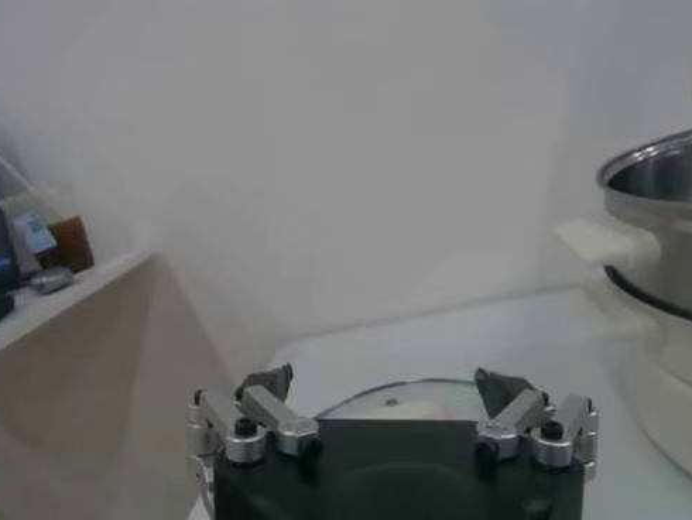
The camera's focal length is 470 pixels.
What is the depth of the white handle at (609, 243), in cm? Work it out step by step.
Actual span ≈ 6.4 cm
Edges: (563, 239), (658, 249)
Span in the image = √((658 − 563)² + (249 − 239)²) = 96 px
Depth = focal length × actual span ÷ span in the image = 470 × 6.4 ÷ 96 = 31.3 cm
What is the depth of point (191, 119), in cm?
68.5
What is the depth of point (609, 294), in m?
0.357
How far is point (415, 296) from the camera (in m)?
0.721
